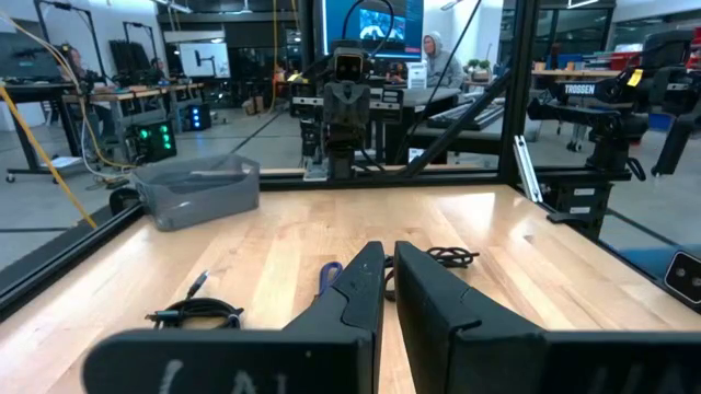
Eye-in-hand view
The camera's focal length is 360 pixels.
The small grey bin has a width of 0.187 m.
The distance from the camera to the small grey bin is 0.599 m.
